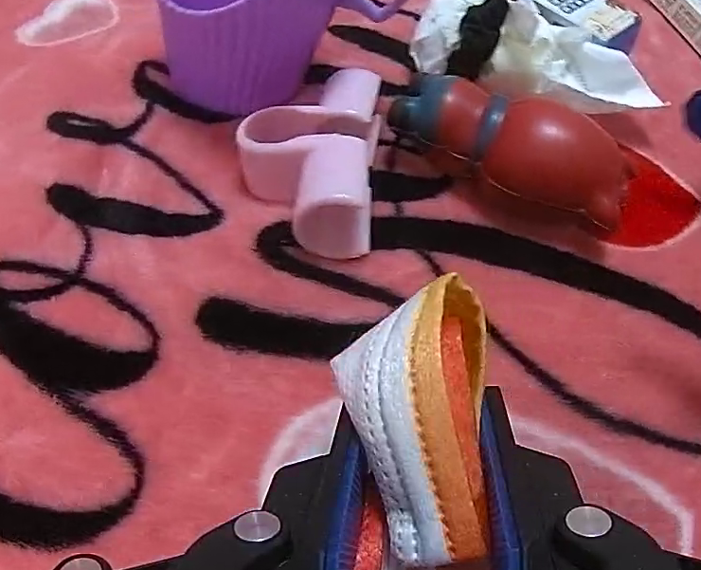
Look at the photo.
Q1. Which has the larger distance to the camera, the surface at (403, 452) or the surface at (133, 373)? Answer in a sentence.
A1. It would be the surface at (133, 373).

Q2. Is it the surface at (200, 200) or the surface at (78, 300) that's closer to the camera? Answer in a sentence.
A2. The closer one is the surface at (78, 300).

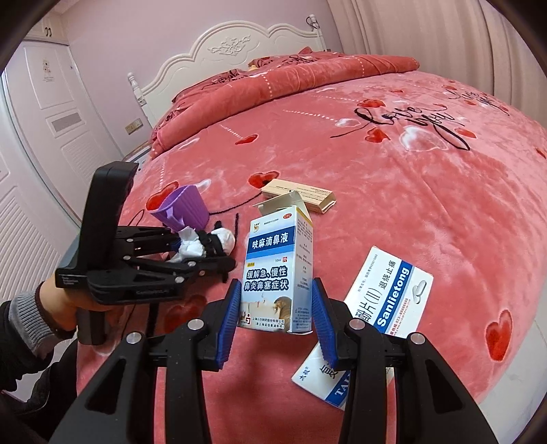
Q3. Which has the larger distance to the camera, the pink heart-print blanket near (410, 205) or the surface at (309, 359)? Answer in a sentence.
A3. It would be the pink heart-print blanket near (410, 205).

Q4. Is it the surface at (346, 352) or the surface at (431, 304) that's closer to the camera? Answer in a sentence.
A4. The closer one is the surface at (346, 352).

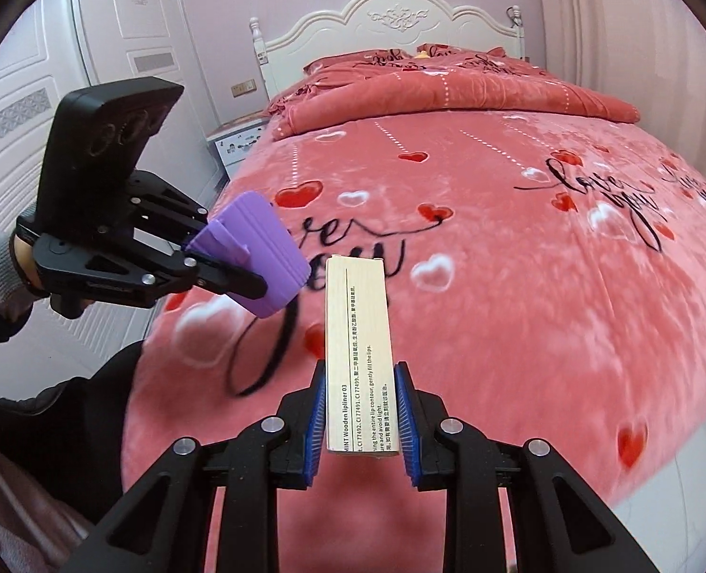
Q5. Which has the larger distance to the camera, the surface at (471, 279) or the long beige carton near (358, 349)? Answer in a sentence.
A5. It would be the surface at (471, 279).

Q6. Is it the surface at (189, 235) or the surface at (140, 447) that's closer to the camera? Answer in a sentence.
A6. The closer one is the surface at (189, 235).

